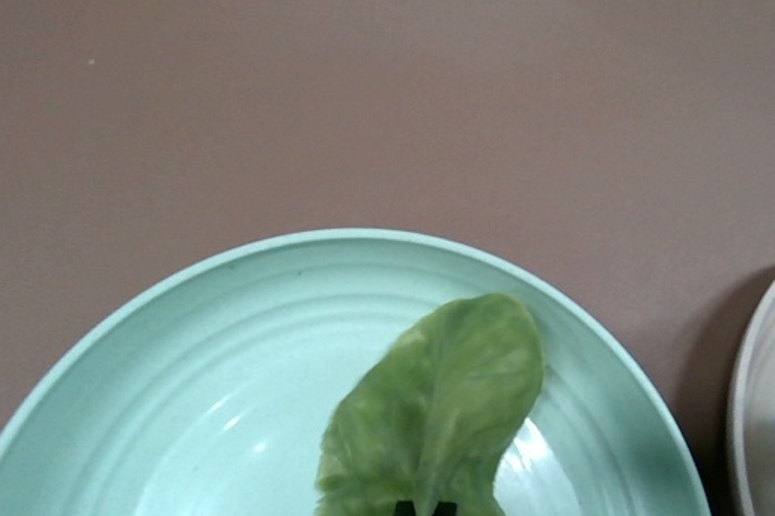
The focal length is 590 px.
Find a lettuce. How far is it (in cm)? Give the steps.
Pixel: (422, 432)
Endpoints: (326, 428), (497, 465)
Size in the image = √((497 − 326)² + (465 − 428)²) = 175 px
Real size ≈ 5.0 cm
Depth = focal length × real size ÷ size in the image = 590 × 5.0 ÷ 175 = 16.9 cm
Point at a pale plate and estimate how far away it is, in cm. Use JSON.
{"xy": [145, 486], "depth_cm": 16.4}
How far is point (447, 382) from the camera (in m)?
0.169
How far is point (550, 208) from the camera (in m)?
0.226
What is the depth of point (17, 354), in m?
0.177
